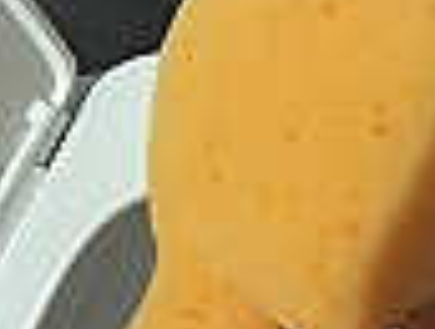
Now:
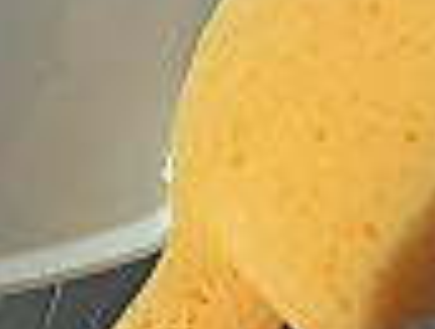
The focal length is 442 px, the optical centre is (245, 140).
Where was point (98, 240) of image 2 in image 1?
out of view
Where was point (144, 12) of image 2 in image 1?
out of view
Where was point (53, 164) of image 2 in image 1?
out of view
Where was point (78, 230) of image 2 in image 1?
out of view
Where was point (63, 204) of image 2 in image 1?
out of view
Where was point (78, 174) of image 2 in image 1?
out of view
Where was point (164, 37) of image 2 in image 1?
out of view
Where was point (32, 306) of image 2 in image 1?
out of view
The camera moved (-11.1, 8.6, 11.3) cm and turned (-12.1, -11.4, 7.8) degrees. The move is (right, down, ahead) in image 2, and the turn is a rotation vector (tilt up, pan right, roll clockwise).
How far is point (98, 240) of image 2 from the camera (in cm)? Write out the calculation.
In image 1: out of view, so can't triangulate
Depth by eye ~ 24.7 cm
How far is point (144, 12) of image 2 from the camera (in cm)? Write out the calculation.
In image 1: out of view, so can't triangulate
Depth by eye ~ 22.8 cm
